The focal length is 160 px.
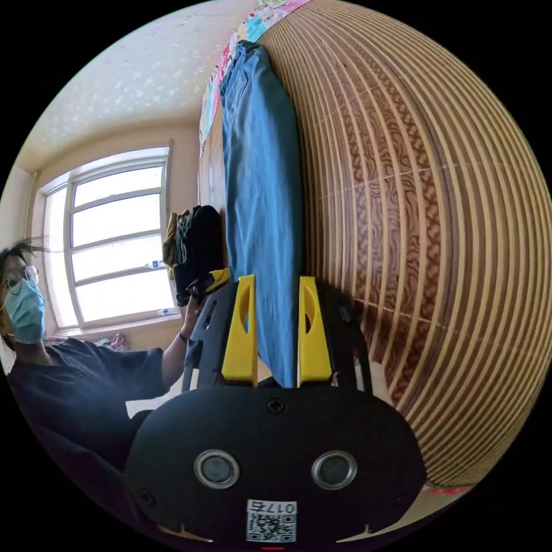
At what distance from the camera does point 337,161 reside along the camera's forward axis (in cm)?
8.8

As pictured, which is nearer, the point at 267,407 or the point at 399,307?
the point at 267,407

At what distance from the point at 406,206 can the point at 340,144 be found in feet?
0.208

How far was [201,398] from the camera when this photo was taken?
0.044m

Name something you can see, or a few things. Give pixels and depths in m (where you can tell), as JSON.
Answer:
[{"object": "window", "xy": [115, 242]}, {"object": "striped mat", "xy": [413, 218], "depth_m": 0.057}]

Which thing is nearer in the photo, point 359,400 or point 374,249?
point 359,400

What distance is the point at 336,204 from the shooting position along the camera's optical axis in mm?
100

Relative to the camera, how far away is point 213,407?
0.042 metres

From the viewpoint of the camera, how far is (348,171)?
0.083 meters

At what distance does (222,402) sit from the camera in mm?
44

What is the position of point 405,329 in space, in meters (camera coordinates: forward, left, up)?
(0.070, -0.070, -0.025)

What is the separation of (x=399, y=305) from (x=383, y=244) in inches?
1.34

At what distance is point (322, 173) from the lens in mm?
103

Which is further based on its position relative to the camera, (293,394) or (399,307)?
(399,307)

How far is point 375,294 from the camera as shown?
86 mm

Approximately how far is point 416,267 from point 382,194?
4.3cm

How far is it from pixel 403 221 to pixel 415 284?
3.2cm

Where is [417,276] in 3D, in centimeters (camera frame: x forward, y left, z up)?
(6.1, -6.8, 0.4)
